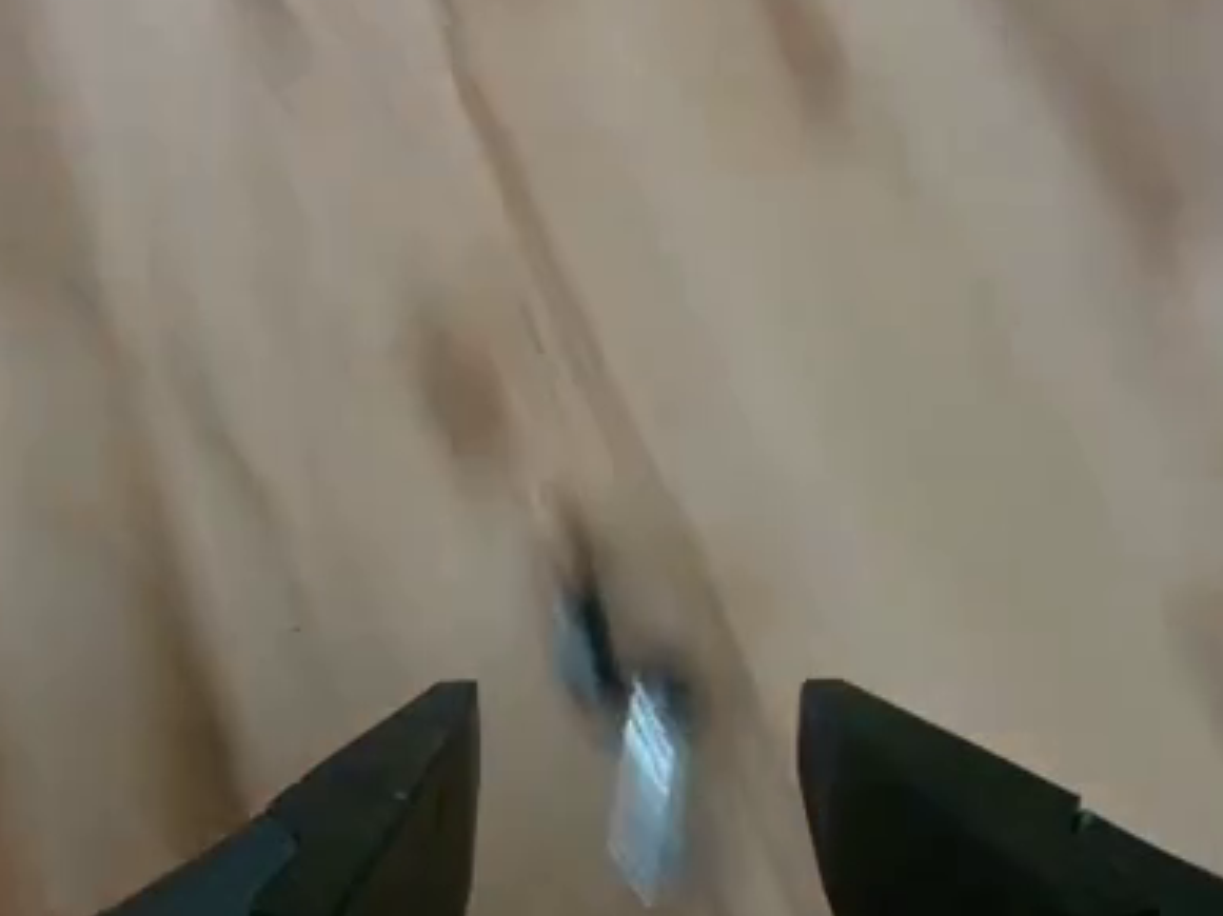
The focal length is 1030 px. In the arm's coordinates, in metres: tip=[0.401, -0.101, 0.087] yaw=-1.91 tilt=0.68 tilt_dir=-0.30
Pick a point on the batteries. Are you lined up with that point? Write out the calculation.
Batteries: at (643, 800)
Going straight down, the gripper lands at: (628, 810)
Offset right in the image ≈ 0.002 m
Offset up in the image ≈ 0.002 m
Image right, in the arm's axes = (cos(yaw), sin(yaw)) = (cos(-1.91), sin(-1.91)) = (-0.333, -0.943)
Image up, in the arm's axes = (-sin(yaw), cos(yaw)) = (0.943, -0.333)
Move = offset right · image right + offset up · image up = 0.002 · (-0.333, -0.943) + 0.002 · (0.943, -0.333) = (0.001, -0.003) m
New position = tip + move = (0.401, -0.101) + (0.001, -0.003) = (0.402, -0.104) m
Length of the move = √(0.001² + (-0.003)²) = 0.003 m
Lined up (within 0.02 m)? 0.003 < 0.02, so yes
